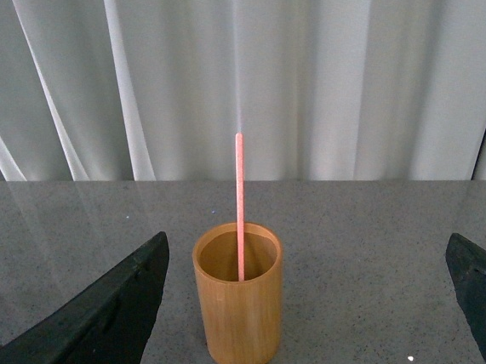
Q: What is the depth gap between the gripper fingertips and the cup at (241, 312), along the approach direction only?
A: Roughly 11.5 centimeters
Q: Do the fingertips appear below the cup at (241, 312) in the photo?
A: No
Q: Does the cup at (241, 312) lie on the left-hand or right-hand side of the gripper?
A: Left
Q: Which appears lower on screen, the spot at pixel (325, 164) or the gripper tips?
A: The gripper tips
